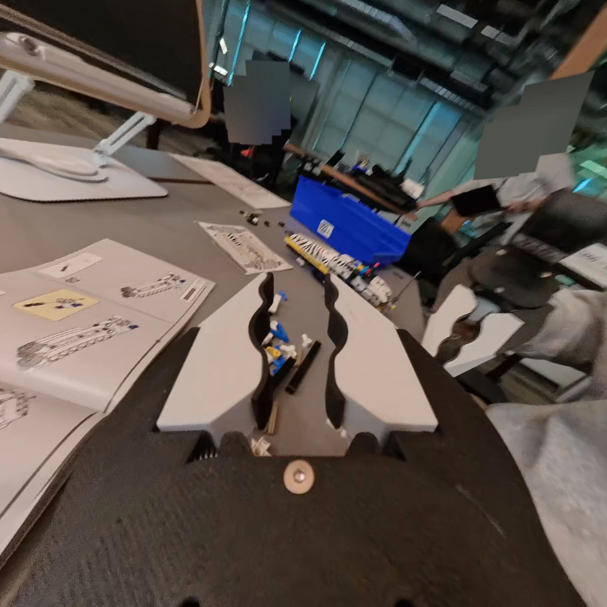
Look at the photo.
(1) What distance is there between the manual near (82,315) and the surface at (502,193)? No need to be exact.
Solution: 2876mm
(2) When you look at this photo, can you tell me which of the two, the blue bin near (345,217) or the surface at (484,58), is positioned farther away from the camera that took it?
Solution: The surface at (484,58)
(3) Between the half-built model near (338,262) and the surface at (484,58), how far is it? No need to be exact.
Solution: 5666mm
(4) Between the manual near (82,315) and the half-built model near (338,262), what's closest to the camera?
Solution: The manual
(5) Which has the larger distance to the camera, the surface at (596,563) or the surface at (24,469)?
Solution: The surface at (596,563)
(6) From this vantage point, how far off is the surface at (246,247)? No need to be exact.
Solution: 430mm
